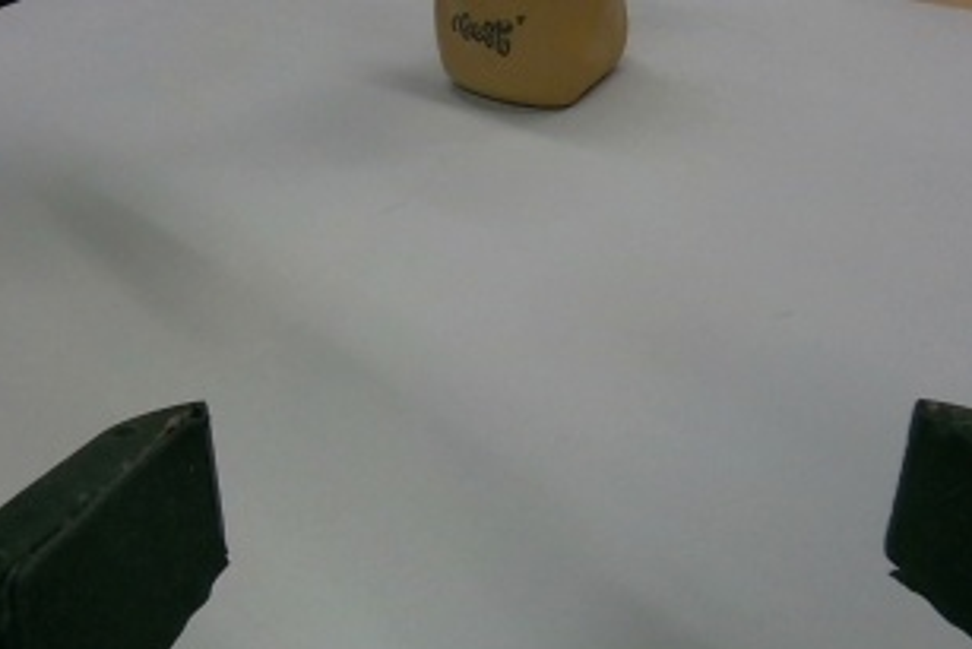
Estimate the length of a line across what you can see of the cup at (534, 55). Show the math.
Real span ≈ 7.8 cm
Edge pixels: (441, 55), (622, 55)
Span in pixels = 622 - 441 = 181 px
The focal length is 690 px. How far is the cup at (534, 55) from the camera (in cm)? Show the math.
Depth = focal length * real span / span in pixels = 690 * 7.8 / 181 = 29.7 cm
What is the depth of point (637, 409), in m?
0.182
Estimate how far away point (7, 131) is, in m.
0.358
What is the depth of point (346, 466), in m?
0.183
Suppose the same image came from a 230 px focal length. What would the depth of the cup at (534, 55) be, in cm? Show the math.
Depth = focal length * real span / span in pixels = 230 * 7.8 / 181 = 9.9 cm
